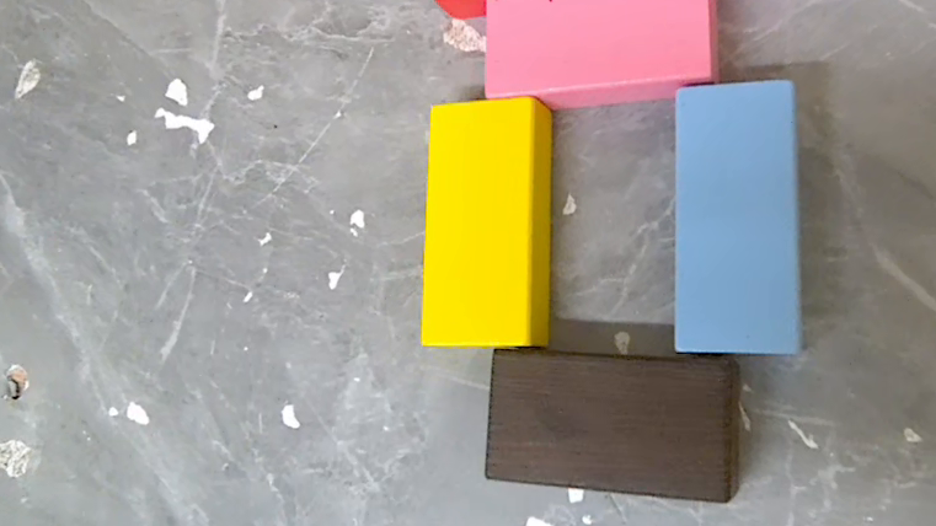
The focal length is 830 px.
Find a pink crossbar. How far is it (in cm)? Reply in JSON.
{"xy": [600, 31], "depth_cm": 21.3}
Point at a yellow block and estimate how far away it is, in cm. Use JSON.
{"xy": [487, 220], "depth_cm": 21.2}
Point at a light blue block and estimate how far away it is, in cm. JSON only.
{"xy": [737, 215], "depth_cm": 19.4}
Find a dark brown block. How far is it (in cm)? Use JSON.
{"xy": [614, 427], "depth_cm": 19.4}
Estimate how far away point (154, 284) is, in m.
0.26
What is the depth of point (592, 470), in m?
0.19
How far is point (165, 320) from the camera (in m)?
0.25
